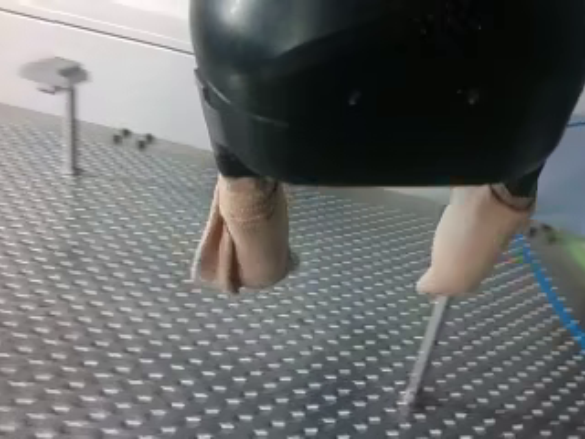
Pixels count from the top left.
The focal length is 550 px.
- the spot at x=0, y=405 vs the spot at x=558, y=355 farther: The spot at x=558, y=355
- the thin post seen at x=423, y=357 distance to camera: 35.5 centimeters
- the spot at x=0, y=152 behind the spot at x=202, y=381 (depth): 25.1 centimeters
- depth reading for the spot at x=92, y=233: 49.4 centimeters
- the spot at x=13, y=385 distance from lens: 32.8 centimeters
- estimated depth of the spot at x=15, y=22: 113.6 centimeters
